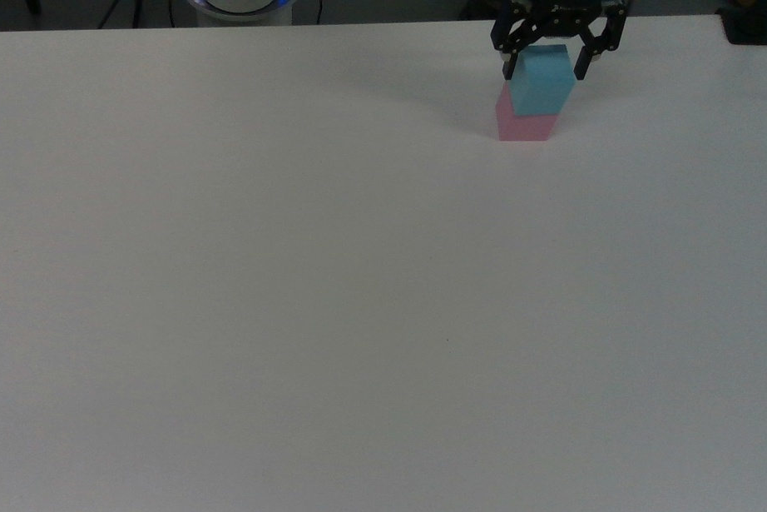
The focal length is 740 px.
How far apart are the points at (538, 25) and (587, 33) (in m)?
0.06
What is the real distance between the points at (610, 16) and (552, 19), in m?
0.07
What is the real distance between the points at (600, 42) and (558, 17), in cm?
8.1
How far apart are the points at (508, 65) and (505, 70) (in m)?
0.008
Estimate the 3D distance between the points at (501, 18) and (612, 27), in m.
0.13
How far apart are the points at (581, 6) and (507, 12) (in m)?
0.08
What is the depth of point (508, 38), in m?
0.89
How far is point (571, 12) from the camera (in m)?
0.87
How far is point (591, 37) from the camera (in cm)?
89.1
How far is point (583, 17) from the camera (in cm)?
87.4
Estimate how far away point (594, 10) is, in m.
0.87
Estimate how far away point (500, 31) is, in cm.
90.7
